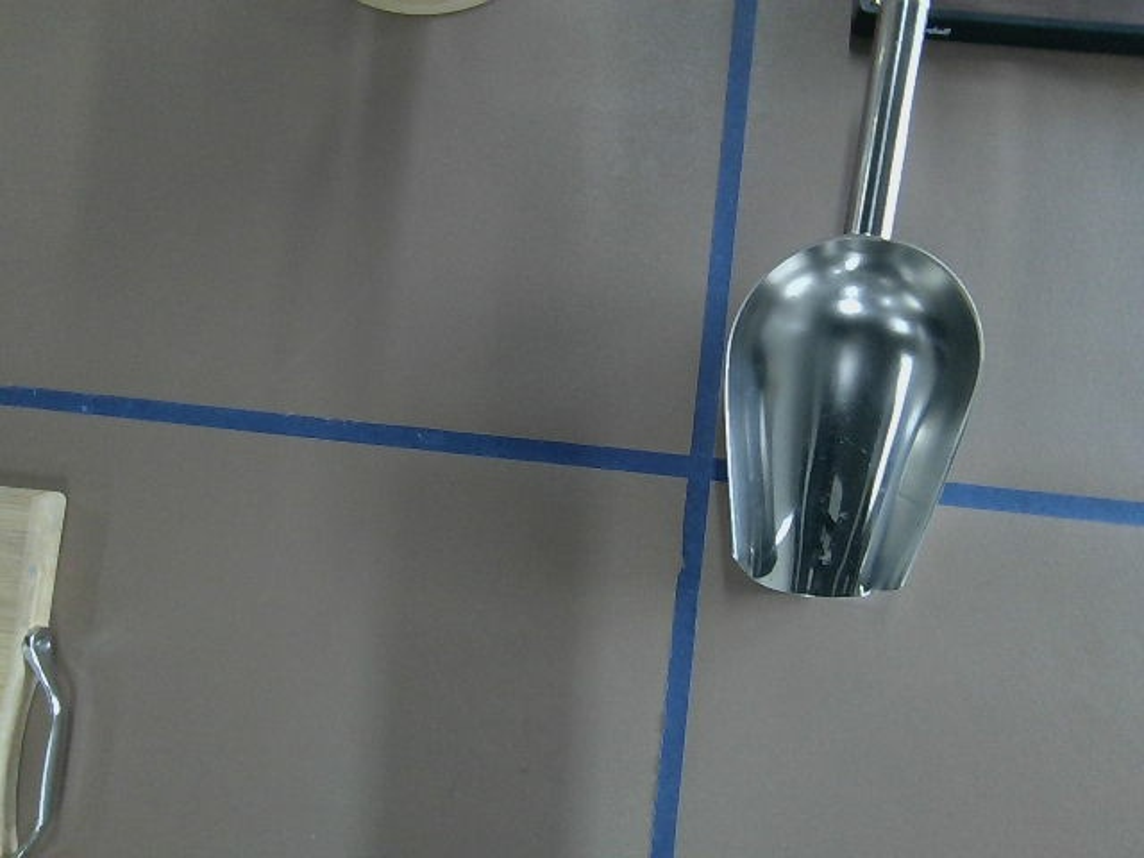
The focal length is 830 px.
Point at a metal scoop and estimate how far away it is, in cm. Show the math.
Pixel: (851, 367)
Opposite edges: (768, 273), (978, 328)
Size in pixels = √((978 - 768)² + (328 - 273)²) = 217 px
True size ≈ 8.1 cm
Distance = focal length × true size / size in pixels = 830 × 8.1 / 217 = 31.0 cm
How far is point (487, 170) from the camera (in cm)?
38.3
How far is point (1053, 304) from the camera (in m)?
0.357
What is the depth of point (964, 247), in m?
0.363
